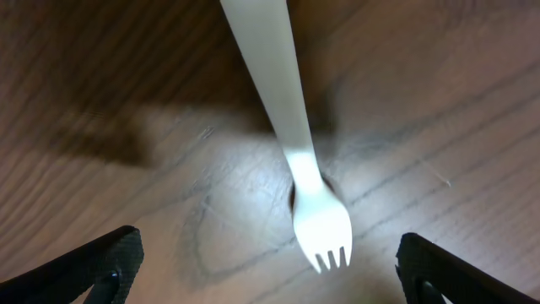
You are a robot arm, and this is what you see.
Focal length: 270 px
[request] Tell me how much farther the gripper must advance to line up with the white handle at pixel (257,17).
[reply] 0.039 meters.
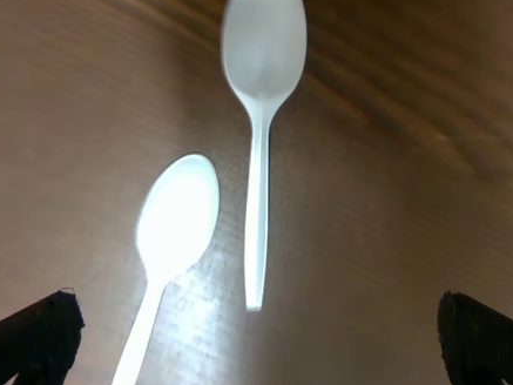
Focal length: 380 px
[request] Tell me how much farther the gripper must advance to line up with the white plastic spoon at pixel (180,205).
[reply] 0.093 meters.
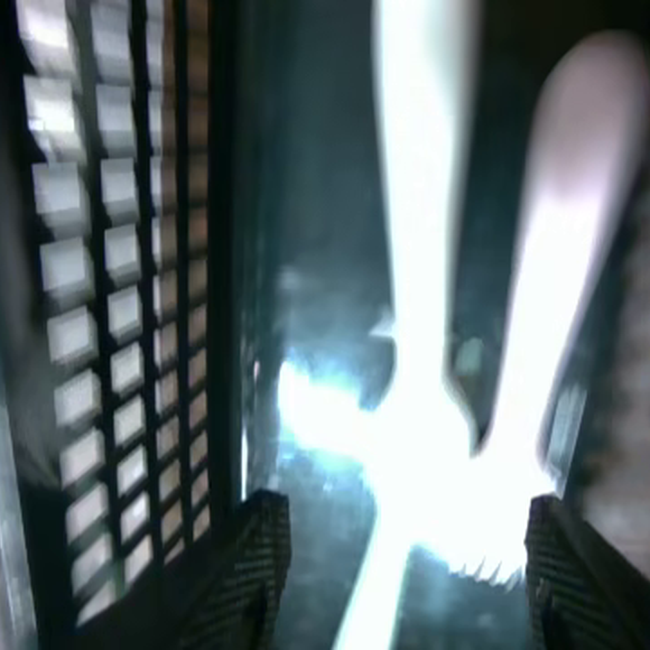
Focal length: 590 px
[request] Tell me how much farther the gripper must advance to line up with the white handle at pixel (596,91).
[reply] 0.082 meters.
